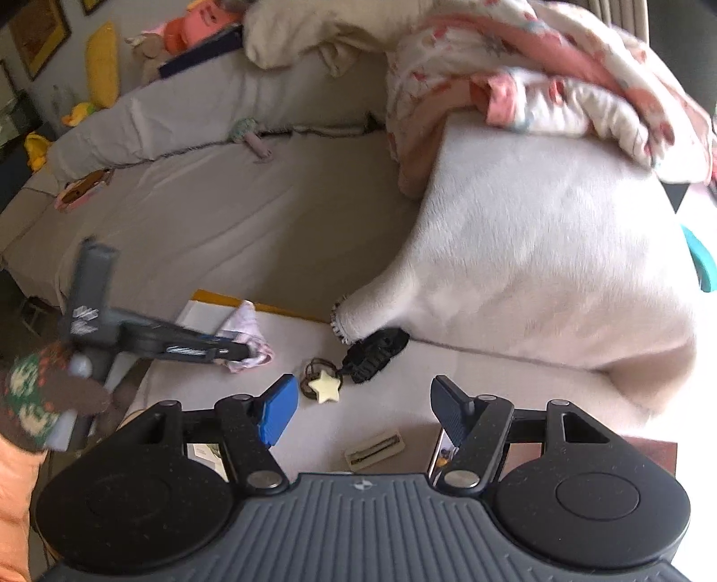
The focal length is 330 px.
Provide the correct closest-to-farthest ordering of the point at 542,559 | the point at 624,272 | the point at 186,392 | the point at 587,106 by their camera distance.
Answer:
1. the point at 542,559
2. the point at 624,272
3. the point at 587,106
4. the point at 186,392

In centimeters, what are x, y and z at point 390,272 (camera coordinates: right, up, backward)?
(1.9, 2.3, -24.2)

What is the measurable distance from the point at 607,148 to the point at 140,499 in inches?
15.70

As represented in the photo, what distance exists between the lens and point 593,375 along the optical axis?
25.6 cm

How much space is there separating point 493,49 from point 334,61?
0.466 meters

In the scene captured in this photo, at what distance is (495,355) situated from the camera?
0.287 m

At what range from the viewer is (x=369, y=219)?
52.5cm

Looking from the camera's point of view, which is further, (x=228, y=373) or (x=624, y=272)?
(x=228, y=373)

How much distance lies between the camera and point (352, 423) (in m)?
0.283

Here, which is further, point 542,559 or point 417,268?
point 417,268

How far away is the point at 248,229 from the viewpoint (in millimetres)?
565

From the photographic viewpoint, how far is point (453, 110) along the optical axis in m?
0.337

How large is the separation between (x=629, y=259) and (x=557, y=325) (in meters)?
0.076

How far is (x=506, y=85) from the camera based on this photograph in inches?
9.71

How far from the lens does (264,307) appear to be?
0.378 m

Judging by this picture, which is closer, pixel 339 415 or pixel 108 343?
pixel 108 343

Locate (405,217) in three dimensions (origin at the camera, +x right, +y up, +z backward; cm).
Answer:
(6.6, 13.6, -51.3)

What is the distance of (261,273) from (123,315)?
290 mm

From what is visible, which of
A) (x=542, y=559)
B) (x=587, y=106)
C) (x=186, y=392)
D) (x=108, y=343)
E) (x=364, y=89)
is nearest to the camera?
(x=542, y=559)

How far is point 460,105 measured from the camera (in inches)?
12.81

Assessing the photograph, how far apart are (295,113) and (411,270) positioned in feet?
2.394

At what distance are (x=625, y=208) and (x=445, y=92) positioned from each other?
0.859ft

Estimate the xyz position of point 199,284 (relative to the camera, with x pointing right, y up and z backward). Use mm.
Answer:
(-278, 32, -518)
